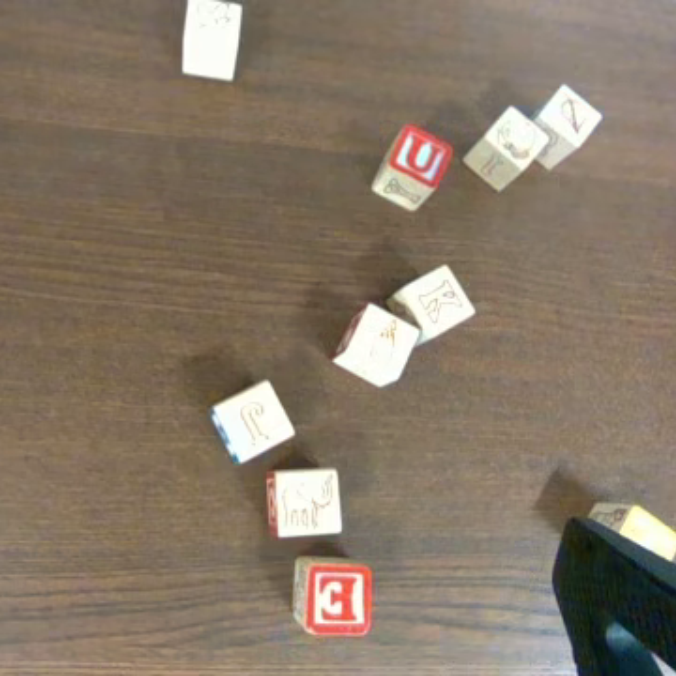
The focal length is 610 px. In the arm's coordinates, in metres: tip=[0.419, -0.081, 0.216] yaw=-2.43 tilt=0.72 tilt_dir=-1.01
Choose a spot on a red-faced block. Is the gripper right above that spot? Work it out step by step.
Red-faced block: pixel (331, 592)
Going straight down, the gripper lands at: (200, 513)
Offset right in the picture ≈ 0.060 m
Offset up in the picture ≈ -0.035 m
Picture right, in the arm's axes = (cos(yaw), sin(yaw)) = (cos(-2.43), sin(-2.43)) = (-0.757, -0.653)
Picture up, in the arm's axes = (-sin(yaw), cos(yaw)) = (0.653, -0.757)
Move = offset right * picture right + offset up * picture up = 0.060 * (-0.757, -0.653) + (-0.035) * (0.653, -0.757) = (-0.068, -0.013) m
New position = tip + move = (0.419, -0.081) + (-0.068, -0.013) = (0.351, -0.094) m
Distance to move = sqrt((-0.068)^2 + (-0.013)^2) = 0.069 m
Lined up (within 0.02 m)? 0.069 >= 0.02, so no
